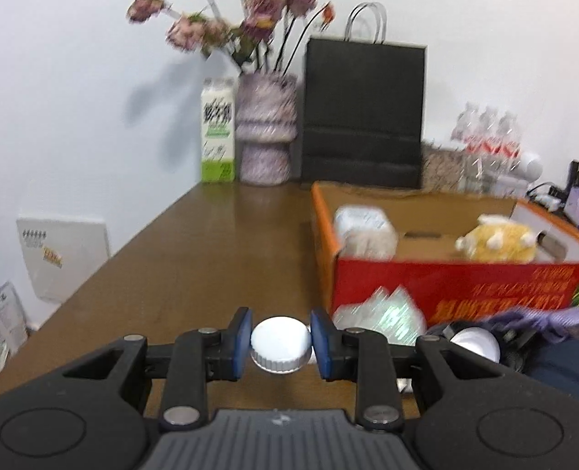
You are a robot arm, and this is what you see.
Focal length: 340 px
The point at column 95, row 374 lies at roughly 7.7 centimetres from the camera.
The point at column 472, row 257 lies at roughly 36.3 centimetres from the camera.
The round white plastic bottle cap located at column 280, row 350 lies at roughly 12.4 centimetres from the camera.
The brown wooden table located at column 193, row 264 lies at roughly 37.5 centimetres from the camera.
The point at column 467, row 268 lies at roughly 23.7 centimetres from the camera.
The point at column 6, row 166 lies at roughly 87.0 centimetres from the camera.
